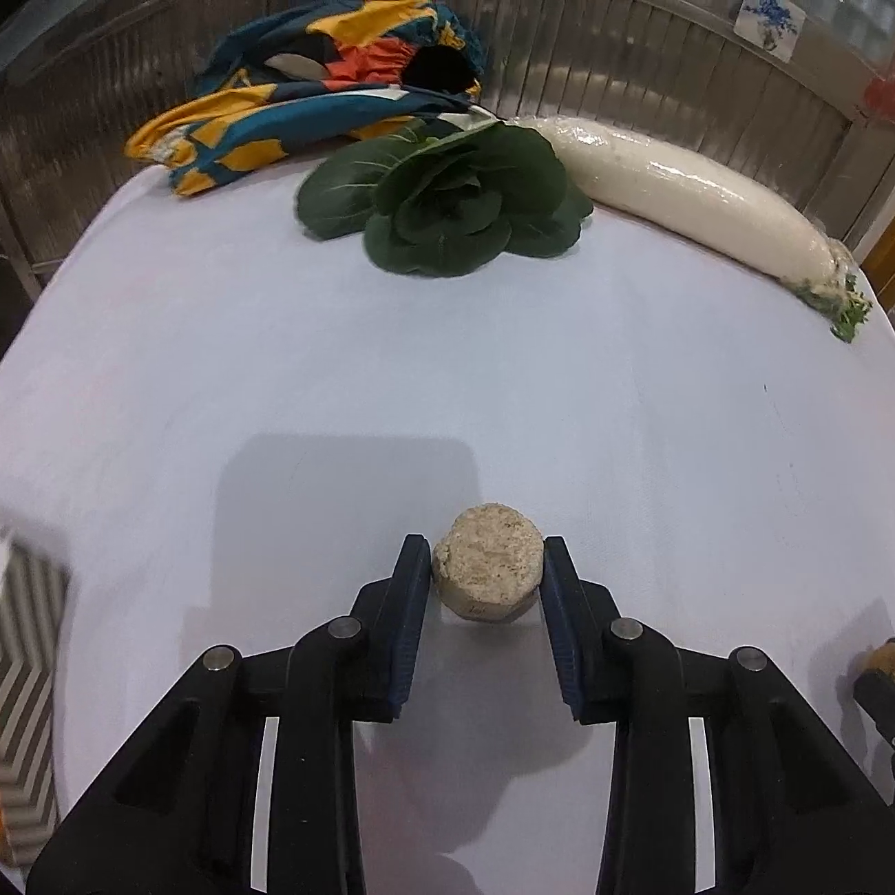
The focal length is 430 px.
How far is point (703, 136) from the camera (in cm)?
35.2
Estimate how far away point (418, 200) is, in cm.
19.1
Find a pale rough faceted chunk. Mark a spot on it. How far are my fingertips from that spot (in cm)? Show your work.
Where the fingertips would meet: pixel (481, 560), depth ≈ 13.1 cm
Pale rough faceted chunk: pixel (489, 560), depth ≈ 10.9 cm
Ahead = object depth - fingertip depth = 10.9 - 13.1 = -2.2 cm
Right of the fingertips ≈ 0.2 cm
Down from the fingertips ≈ -0.6 cm
Distance = √(ahead² + right² + down²) = √((-2.2)² + 0.2² + (-0.6)²) = 2.3 cm
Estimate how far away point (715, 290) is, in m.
0.24
